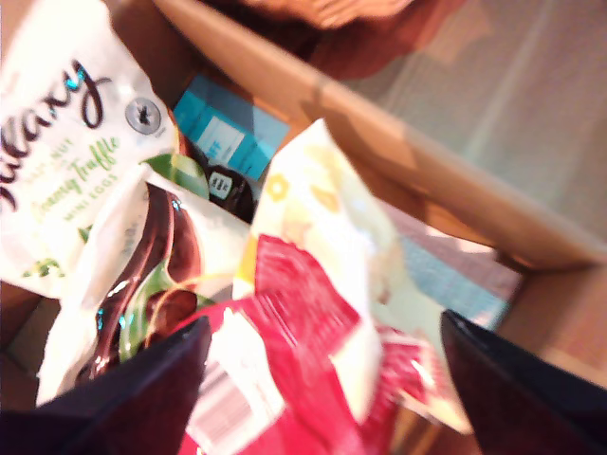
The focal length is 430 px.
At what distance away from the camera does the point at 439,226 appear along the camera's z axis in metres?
0.200

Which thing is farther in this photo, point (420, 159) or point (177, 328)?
point (177, 328)

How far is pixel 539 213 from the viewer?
13.4 cm

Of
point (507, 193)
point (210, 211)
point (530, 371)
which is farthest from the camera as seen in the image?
point (210, 211)

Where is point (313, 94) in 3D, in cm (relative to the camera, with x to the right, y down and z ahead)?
(0.1, -5.2, 16.2)

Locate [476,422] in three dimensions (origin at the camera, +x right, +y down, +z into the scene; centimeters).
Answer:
(4.2, 4.8, 11.0)

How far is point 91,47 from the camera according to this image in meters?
0.165

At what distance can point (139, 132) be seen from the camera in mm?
173

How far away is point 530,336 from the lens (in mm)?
149

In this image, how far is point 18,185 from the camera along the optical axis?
0.166 m

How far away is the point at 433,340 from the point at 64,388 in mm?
150

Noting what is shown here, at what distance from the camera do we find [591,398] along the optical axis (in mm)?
80

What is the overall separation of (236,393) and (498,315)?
0.118 m

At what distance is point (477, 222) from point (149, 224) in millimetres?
134

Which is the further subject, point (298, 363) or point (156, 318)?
point (156, 318)

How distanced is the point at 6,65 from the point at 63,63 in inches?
1.13

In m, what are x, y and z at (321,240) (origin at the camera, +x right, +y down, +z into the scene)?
(0.004, 0.002, 0.137)

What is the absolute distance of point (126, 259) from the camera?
175 mm

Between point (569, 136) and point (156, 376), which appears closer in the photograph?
point (156, 376)

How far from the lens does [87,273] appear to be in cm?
17.3

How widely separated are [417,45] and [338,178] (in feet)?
0.368

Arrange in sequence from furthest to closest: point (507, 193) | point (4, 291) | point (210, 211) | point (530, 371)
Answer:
point (4, 291)
point (210, 211)
point (507, 193)
point (530, 371)

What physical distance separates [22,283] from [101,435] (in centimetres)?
14.2
